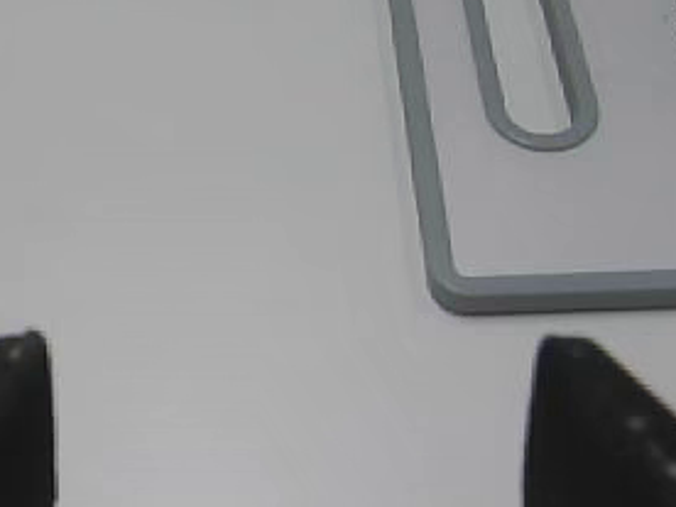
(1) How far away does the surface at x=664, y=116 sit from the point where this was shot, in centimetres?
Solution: Close to 42.8 centimetres.
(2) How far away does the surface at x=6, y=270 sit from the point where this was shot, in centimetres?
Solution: Close to 39.3 centimetres.
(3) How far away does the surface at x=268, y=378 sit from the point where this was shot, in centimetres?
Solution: Close to 37.5 centimetres.
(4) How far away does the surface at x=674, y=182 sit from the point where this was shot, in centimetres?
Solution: Close to 41.2 centimetres.
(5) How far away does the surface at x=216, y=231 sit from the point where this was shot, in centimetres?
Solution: Close to 40.4 centimetres.
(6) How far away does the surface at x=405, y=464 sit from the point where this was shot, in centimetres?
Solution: Close to 36.2 centimetres.
